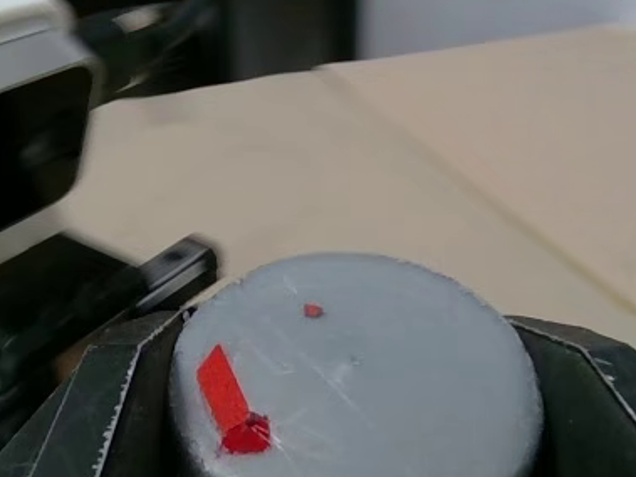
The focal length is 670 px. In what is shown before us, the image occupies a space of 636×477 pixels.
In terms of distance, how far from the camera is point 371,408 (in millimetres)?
78

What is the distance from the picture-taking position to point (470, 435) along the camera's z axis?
76 millimetres

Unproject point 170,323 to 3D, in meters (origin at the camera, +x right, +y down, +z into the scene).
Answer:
(-0.021, 0.012, 0.093)

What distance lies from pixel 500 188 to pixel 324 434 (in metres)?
0.409

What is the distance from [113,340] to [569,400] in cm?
5.8

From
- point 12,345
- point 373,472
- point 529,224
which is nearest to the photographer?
point 373,472

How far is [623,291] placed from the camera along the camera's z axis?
13.89 inches

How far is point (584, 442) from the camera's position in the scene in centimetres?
7.7

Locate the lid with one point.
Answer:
[354, 417]

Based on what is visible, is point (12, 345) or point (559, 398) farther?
point (12, 345)

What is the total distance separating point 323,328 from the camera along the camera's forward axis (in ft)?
0.289

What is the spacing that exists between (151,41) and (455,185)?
1.128 ft

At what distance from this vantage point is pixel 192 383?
0.271 ft

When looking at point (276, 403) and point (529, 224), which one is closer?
point (276, 403)

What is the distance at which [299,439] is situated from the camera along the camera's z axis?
0.244 feet

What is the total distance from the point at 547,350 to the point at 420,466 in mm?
26

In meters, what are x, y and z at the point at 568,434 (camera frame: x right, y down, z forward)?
(0.030, 0.024, 0.080)

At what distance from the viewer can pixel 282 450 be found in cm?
7.3
